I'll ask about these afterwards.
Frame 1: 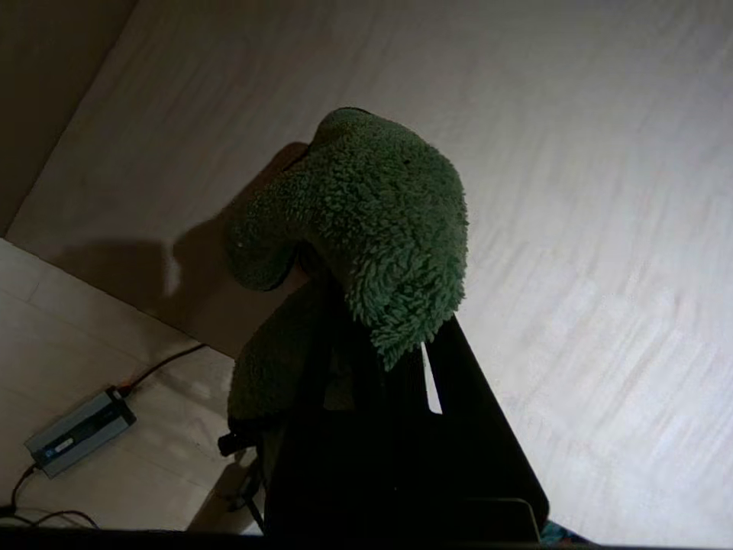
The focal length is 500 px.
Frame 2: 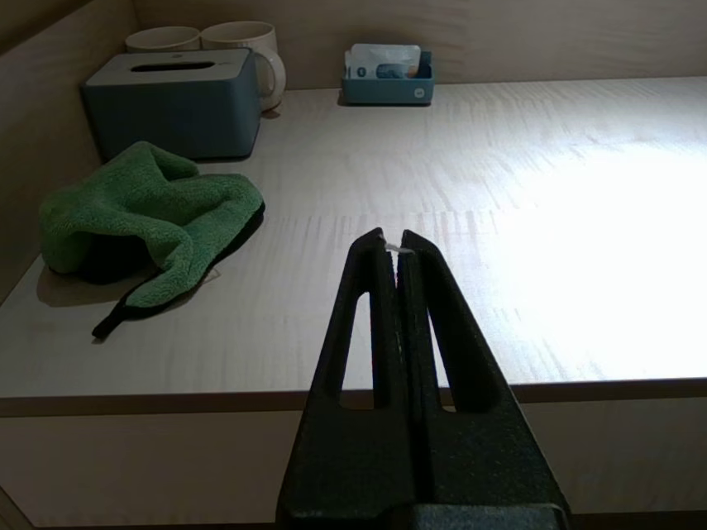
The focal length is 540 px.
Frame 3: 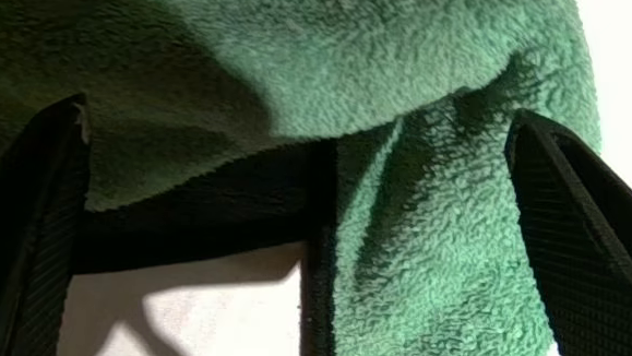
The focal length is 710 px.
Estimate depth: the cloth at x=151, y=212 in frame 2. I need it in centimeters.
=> 42.2
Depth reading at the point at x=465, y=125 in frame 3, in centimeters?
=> 15.4
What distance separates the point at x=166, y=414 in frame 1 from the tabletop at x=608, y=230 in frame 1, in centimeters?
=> 96.1
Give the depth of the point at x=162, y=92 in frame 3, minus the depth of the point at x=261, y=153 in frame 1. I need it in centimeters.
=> -25.5
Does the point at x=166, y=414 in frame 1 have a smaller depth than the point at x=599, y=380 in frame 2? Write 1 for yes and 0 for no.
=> 0
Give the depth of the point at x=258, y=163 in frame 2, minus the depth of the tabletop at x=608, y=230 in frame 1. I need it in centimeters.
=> 13.2
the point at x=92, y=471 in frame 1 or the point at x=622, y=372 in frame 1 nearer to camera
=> point at x=622, y=372 in frame 1
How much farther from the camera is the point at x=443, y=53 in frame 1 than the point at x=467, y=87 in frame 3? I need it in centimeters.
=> 27.8
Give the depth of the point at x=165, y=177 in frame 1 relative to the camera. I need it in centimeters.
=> 38.8
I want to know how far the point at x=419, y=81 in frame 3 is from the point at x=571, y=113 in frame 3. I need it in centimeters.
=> 3.0
